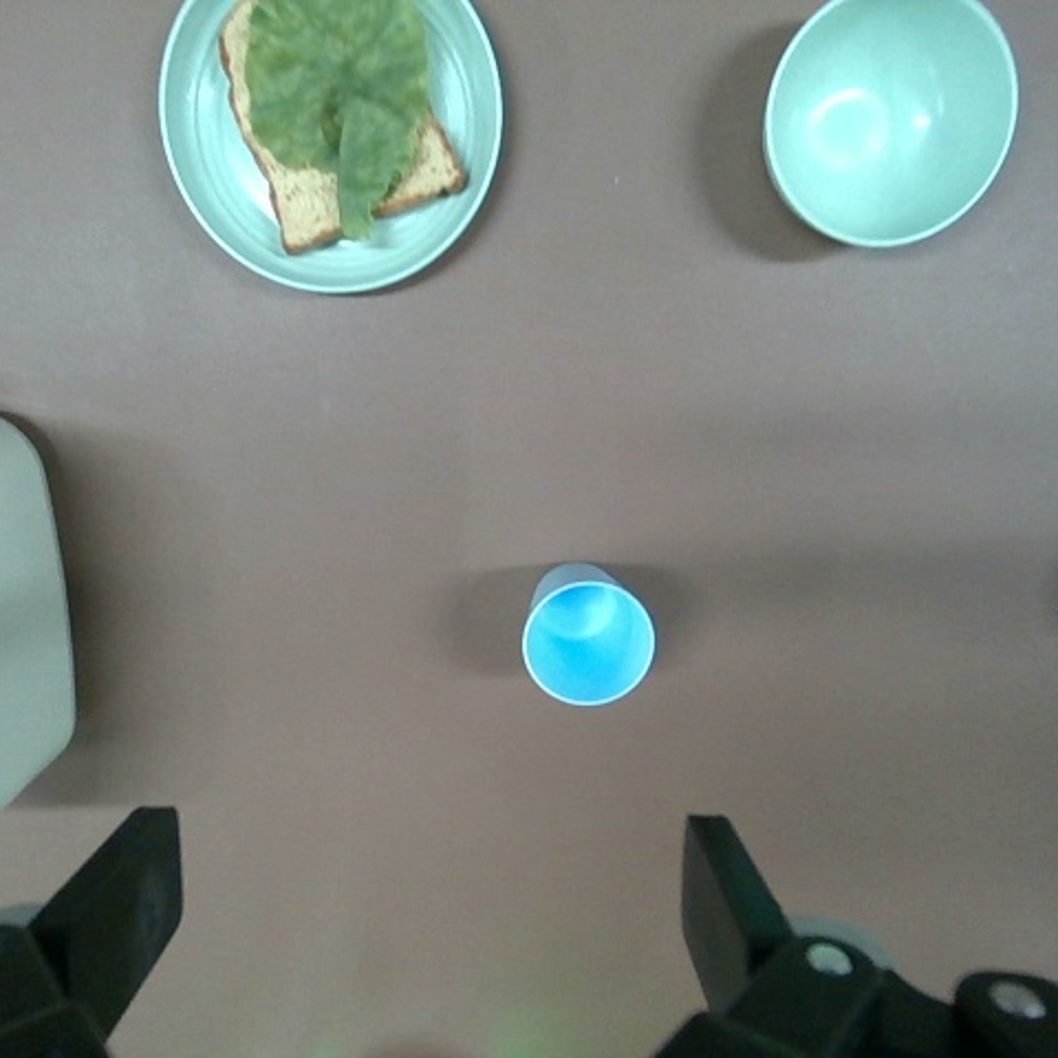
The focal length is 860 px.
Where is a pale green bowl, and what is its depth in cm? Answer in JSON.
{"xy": [893, 93], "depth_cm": 49.1}
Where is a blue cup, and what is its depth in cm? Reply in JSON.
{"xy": [591, 638], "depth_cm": 56.9}
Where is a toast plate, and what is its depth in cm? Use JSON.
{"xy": [223, 186], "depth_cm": 51.2}
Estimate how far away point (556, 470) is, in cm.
56.3
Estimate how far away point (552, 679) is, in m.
0.52
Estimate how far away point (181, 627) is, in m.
0.59
